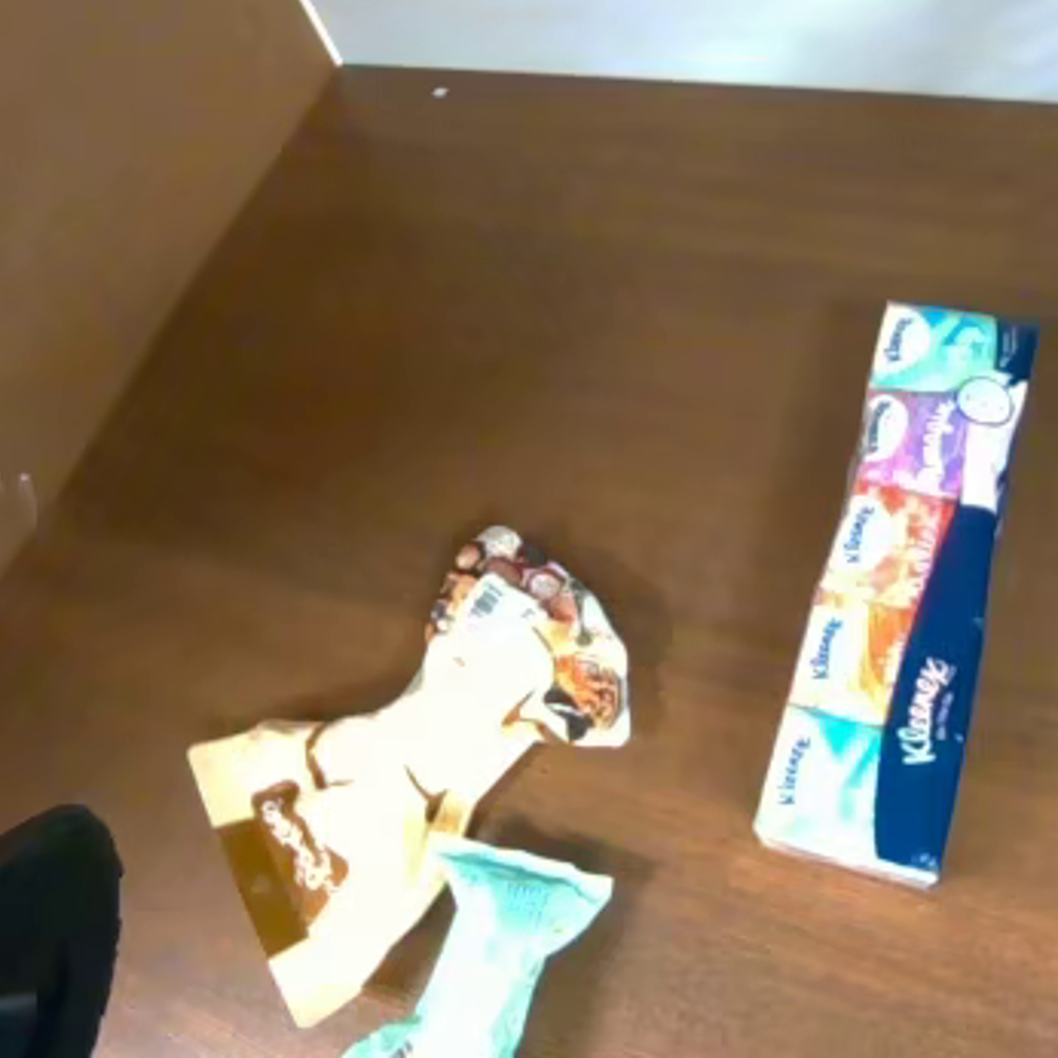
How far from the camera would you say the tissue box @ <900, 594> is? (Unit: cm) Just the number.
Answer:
42.8
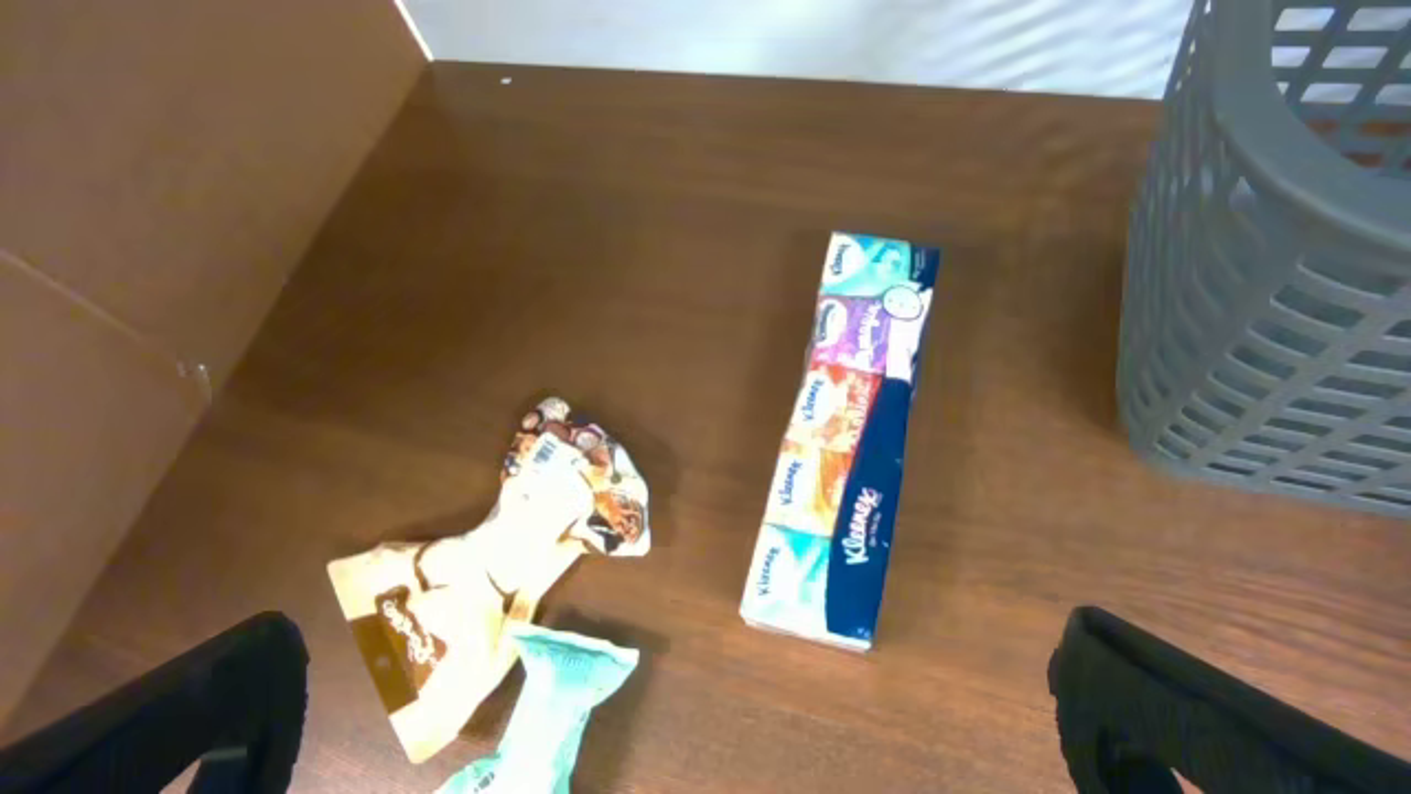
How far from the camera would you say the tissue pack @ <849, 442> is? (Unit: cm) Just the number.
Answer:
42.9
